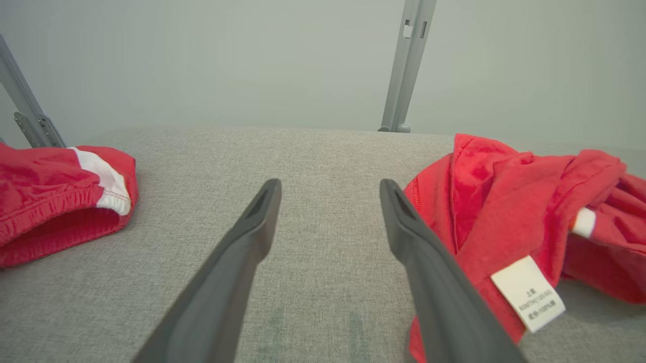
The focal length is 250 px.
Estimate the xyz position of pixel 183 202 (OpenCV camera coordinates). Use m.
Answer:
(-0.130, 0.028, 0.230)

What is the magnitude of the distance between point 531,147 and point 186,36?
722 mm

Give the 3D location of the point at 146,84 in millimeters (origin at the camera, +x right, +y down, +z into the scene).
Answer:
(-457, -230, 630)

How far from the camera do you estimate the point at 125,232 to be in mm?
201

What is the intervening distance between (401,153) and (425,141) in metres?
0.07

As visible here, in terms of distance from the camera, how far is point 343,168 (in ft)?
0.93

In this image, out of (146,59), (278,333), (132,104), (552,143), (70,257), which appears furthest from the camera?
(132,104)

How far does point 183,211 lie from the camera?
0.724 feet

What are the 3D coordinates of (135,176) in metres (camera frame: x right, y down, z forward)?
(-0.182, 0.004, 0.237)

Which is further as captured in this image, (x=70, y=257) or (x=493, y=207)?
(x=70, y=257)

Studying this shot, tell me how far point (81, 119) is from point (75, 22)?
27.0 centimetres

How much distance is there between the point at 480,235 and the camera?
0.14 metres

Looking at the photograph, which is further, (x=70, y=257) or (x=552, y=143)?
(x=552, y=143)

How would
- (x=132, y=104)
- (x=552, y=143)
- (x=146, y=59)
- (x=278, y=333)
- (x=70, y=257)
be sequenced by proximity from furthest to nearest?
(x=132, y=104) → (x=146, y=59) → (x=552, y=143) → (x=70, y=257) → (x=278, y=333)

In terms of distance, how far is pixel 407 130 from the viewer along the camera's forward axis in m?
0.72

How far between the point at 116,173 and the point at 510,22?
78.9cm

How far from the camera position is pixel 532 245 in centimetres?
13.5

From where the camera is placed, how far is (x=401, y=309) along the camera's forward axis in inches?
6.29

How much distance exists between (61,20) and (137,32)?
181mm

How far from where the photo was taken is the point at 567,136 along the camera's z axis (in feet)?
2.36

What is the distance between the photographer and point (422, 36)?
1.885 feet

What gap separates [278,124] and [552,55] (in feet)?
2.37

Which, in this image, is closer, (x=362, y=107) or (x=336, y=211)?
(x=336, y=211)
